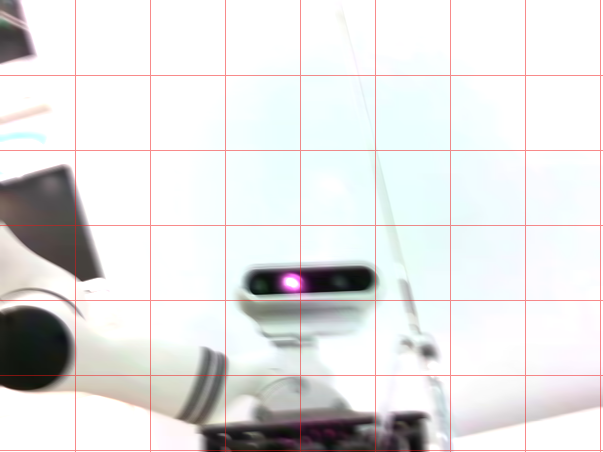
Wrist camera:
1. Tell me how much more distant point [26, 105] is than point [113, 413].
~442 mm
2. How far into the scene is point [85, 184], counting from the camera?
~779 mm
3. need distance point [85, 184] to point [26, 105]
~2631 mm
